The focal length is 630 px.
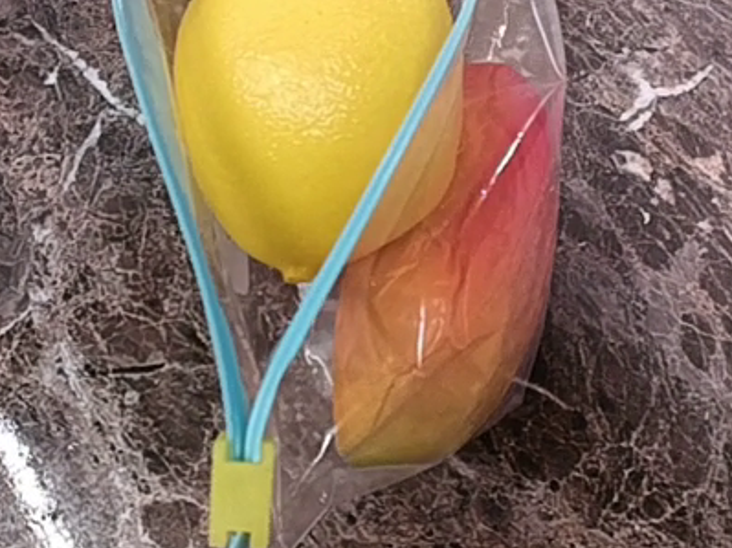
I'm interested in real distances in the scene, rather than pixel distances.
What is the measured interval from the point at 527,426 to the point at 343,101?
117mm

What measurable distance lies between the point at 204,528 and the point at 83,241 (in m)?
0.11

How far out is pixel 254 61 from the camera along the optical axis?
10.1 cm

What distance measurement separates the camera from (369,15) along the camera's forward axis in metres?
0.10

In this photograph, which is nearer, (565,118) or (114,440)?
(114,440)

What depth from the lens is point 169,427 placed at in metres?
0.17

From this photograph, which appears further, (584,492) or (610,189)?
(610,189)

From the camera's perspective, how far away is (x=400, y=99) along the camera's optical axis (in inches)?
4.14

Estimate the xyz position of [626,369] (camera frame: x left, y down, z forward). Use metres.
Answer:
(-0.083, 0.029, 0.186)

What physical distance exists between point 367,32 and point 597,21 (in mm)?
199

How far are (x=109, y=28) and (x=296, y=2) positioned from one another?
0.19m

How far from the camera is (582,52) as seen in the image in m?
0.25

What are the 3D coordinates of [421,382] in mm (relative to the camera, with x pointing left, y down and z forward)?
(-10, 20, 114)

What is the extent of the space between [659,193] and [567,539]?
12.7 cm

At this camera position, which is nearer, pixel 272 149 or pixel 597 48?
pixel 272 149

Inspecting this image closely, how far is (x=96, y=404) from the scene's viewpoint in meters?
0.18

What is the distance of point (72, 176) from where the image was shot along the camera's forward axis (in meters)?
0.21

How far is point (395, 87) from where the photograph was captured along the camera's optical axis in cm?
10.5

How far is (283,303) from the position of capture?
0.622 feet

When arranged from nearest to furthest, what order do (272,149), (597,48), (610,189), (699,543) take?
(272,149)
(699,543)
(610,189)
(597,48)

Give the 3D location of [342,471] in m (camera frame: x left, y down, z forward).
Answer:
(0.006, 0.055, 0.171)

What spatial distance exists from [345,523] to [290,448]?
1.04 inches

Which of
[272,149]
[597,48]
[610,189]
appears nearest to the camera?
[272,149]
